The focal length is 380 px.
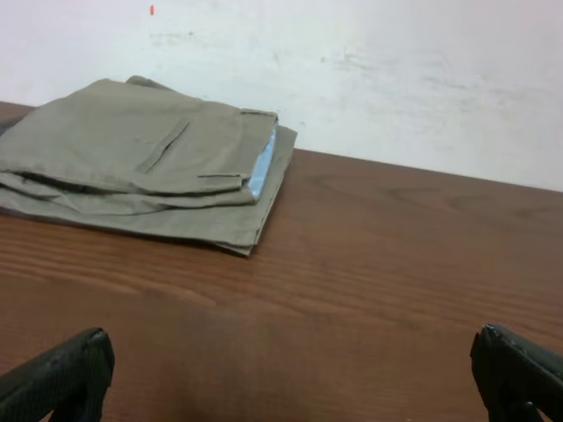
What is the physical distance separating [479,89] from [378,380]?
0.453m

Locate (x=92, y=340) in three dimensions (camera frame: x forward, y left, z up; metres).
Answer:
(0.088, 0.043, -0.030)

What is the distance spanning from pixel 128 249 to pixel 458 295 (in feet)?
1.052

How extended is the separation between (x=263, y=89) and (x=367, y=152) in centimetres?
18.9

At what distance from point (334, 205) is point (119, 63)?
366 mm

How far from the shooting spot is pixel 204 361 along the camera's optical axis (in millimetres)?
273

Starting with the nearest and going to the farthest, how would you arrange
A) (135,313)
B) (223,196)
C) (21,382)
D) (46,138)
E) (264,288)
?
(21,382) < (135,313) < (264,288) < (223,196) < (46,138)

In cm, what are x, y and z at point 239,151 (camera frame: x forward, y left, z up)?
(45.4, 4.9, 7.0)

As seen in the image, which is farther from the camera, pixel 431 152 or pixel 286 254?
pixel 431 152

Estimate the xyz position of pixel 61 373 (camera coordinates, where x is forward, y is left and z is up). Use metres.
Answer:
(0.076, 0.043, -0.032)

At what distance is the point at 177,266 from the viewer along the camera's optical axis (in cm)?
35.0

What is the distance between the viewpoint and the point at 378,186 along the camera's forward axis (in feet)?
1.774

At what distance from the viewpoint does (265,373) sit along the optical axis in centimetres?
27.1

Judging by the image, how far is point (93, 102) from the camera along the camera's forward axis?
472 mm

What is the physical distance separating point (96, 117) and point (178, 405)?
13.74 inches

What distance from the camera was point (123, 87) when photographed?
0.518 metres

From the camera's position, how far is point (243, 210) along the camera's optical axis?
37.6cm

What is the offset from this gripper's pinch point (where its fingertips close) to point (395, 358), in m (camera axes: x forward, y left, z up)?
(0.201, -0.088, -0.082)

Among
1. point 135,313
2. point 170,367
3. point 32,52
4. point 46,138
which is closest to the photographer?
point 170,367

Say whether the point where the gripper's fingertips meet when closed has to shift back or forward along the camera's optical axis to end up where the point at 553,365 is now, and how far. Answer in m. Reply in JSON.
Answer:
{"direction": "back", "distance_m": 0.027}

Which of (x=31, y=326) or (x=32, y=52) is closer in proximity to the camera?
(x=31, y=326)

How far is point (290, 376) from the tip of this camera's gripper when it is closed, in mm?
196

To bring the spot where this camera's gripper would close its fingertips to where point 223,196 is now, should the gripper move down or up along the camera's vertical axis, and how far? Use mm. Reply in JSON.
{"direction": "up", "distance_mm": 48}

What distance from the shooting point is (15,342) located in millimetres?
264

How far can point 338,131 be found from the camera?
58.5cm

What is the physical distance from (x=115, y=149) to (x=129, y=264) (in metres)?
0.142

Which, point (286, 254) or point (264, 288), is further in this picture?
point (286, 254)
